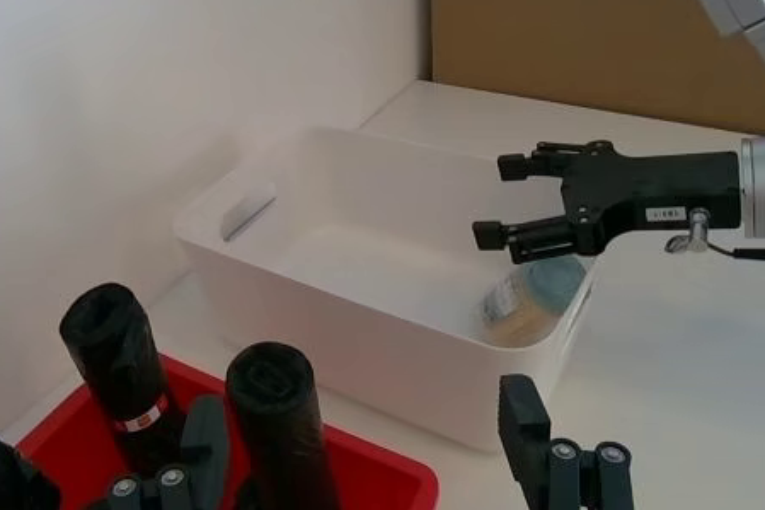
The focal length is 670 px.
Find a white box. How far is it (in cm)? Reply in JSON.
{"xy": [329, 248], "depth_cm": 64.8}
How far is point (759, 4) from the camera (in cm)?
31.8
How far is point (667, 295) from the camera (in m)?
0.569
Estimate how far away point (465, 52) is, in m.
0.910
